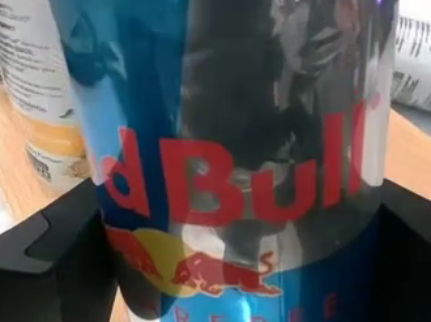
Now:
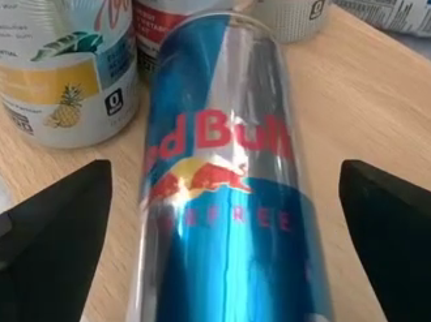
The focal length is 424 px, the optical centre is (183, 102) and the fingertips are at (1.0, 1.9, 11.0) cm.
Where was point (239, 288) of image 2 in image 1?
out of view
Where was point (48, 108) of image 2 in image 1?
[69, 160]
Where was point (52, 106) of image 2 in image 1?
[73, 158]
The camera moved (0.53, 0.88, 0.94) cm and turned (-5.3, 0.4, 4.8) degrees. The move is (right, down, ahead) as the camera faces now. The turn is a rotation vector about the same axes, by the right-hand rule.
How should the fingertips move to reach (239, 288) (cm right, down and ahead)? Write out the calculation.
Match in image 1: out of view, so can't triangulate
Depth ~ 8.6 cm
Right of the camera = (x - centre x) * depth / focal length = (239 - 183) * 8.6 / 424 = 1.1 cm
Down from the camera = (y - centre y) * depth / focal length = (288 - 102) * 8.6 / 424 = 3.8 cm
From the fingertips = (right, down, depth) - fingertips = (1.1, 3.8, 8.6) - (1.0, 1.9, 11.0) = (0.1, 1.9, -2.4) cm
Is that point where the fingertips would close? maybe
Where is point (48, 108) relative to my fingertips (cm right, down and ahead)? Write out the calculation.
Match in image 1: (69, 160)
Lens distortion: small
Corrected for the turn = (69, 160) rotated by (5.3, -0.4, -4.8) degrees = (70, 130)
Disparity in x = 70 - 48 = 22 px
Pixels from centre = 70 - 183 = -113 px
Depth = (focal length * move right - pixels from centre * move ahead) / disparity = (424 * 0.53 - (-113) * 0.94) / 22 = (224.72 - (-106.22)) / 22 = 330.94 / 22 = 15.0 cm
Right of the camera = (x - centre x) * depth / focal length = (48 - 183) * 15.0 / 424 = -4.8 cm
Down from the camera = (y - centre y) * depth / focal length = (108 - 102) * 15.0 / 424 = 0.2 cm
From the fingertips = (right, down, depth) - fingertips = (-4.8, 0.2, 15.0) - (1.0, 1.9, 11.0) = (-5.8, -1.7, 4.0) cm
Is that point where the fingertips would close? no
